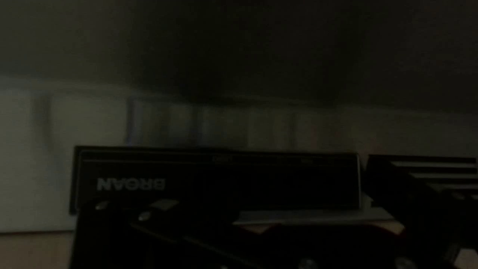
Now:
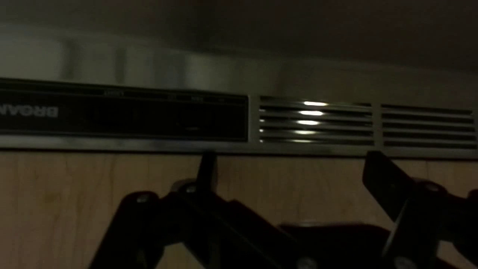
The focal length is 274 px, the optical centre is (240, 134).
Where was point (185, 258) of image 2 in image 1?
out of view
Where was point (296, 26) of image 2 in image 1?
[420, 84]
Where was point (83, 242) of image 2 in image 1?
out of view
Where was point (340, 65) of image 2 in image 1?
[444, 117]
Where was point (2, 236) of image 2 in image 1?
out of view
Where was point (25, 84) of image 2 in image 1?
[130, 153]
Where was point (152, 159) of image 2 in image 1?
hidden
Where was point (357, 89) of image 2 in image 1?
[461, 142]
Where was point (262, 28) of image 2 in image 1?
[384, 87]
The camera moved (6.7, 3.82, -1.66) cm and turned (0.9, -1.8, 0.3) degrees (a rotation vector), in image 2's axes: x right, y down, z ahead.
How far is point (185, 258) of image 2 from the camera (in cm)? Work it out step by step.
In image 1: out of view, so can't triangulate
Depth by eye ≈ 15.8 cm
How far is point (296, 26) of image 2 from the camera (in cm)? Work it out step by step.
In image 1: (420, 84)
Lens distortion: small
With the camera's turn undone = (420, 84) rotated by (-0.9, 1.8, -0.3) degrees = (432, 86)
Parallax in x = 432 − 296 = 136 px
Pixels from centre = 432 − 240 = 192 px
Depth = (focal length × move right − pixels from centre × move ahead) ÷ parallax = (274 × 6.7 − 192 × (-1.66)) ÷ 136 = (1835.8 − (-318.72)) ÷ 136 = 2154.52 ÷ 136 = 15.8 cm
